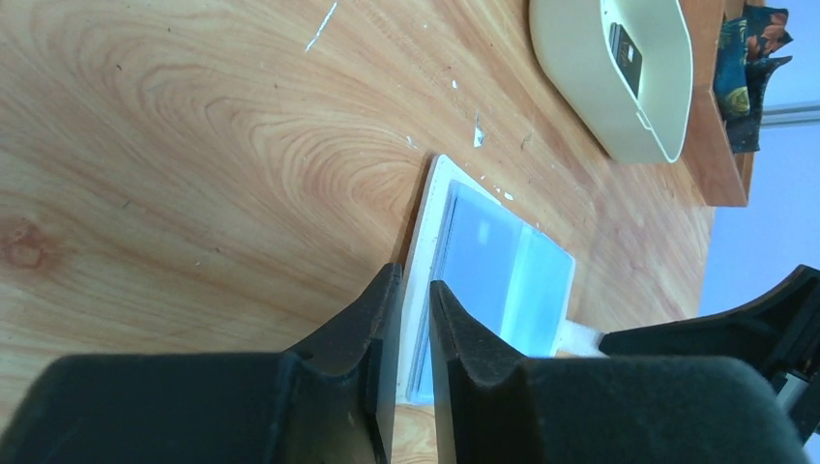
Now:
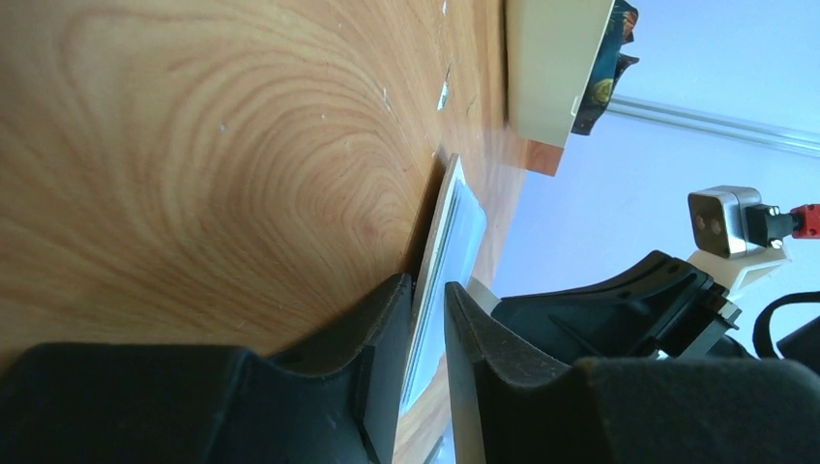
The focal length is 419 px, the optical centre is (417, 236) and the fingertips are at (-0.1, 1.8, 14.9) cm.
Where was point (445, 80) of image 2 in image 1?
[476, 127]
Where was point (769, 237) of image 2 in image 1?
out of view
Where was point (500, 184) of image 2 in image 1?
[637, 215]
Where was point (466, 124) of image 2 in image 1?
[525, 156]
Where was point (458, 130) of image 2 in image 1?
[515, 161]
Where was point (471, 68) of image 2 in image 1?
[511, 115]
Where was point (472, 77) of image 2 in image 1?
[517, 122]
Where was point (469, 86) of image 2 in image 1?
[515, 128]
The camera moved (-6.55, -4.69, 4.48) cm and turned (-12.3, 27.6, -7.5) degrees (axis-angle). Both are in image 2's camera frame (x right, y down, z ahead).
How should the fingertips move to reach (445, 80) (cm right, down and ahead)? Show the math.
In image 1: (476, 127)
Lens distortion: small
With the camera's turn undone = (476, 127) rotated by (12.3, -27.6, 7.5) degrees = (287, 10)
Disparity in x = 287 - 445 = -158 px
Pixels from centre = 287 - 417 = -130 px
Depth = (focal length * move right - pixels from centre * move ahead) / disparity = (419 * (-6.55) - (-130) * 4.48) / (-158) = (-2744.45 - (-582.4)) / (-158) = -2162.05 / (-158) = 13.7 cm
Right of the camera = (x - centre x) * depth / focal length = (445 - 417) * 13.7 / 419 = 0.9 cm
Down from the camera = (y - centre y) * depth / focal length = (80 - 236) * 13.7 / 419 = -5.1 cm
Offset = (right, down, depth) - fingertips = (0.9, -5.1, 13.7) - (-0.1, 1.8, 14.9) = (1.0, -6.9, -1.2) cm
Would the fingertips close on that exact spot? no
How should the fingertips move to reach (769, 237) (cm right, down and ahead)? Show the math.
In image 1: out of view, so can't triangulate
Depth by eye ~ 24.1 cm
Right of the camera ~ 20.6 cm
Down from the camera ~ 0.1 cm
Offset = (right, down, depth) - fingertips = (20.6, 0.1, 24.1) - (-0.1, 1.8, 14.9) = (20.7, -1.7, 9.2) cm
Would the fingertips close on that exact spot? no
